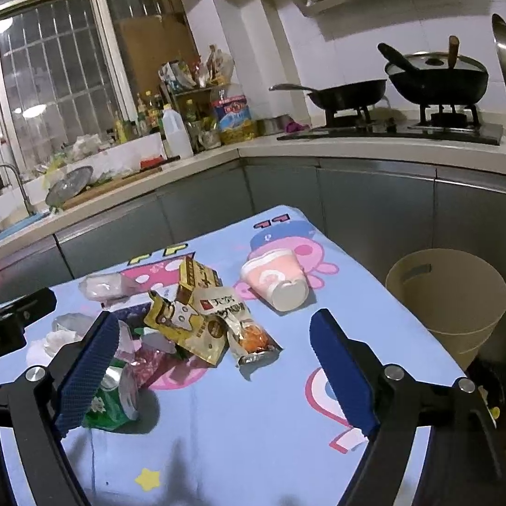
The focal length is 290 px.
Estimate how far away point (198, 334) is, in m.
0.318
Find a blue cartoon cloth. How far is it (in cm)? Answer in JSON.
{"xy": [257, 439], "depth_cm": 21.9}
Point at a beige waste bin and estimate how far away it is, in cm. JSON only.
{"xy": [447, 300], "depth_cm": 37.8}
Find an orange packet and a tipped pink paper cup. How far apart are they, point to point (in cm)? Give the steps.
Orange packet: pixel (250, 339), depth ≈ 31.0 cm
Tipped pink paper cup: pixel (276, 279), depth ≈ 35.8 cm
Gap in the image plane ≈ 7.3 cm
Depth gap = 35.8 - 31.0 = 4.8 cm
Straight-line distance = sqrt(gap in the image plane^2 + depth gap^2) = sqrt(7.3^2 + 4.8^2) = 8.7 cm
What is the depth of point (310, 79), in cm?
119.7
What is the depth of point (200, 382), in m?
0.298
